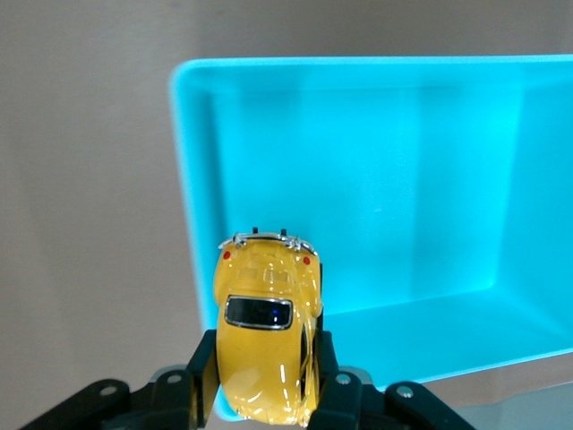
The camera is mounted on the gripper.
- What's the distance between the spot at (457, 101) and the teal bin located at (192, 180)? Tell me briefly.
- About 243 millimetres.
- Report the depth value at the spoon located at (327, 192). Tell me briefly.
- I don't see a spoon.
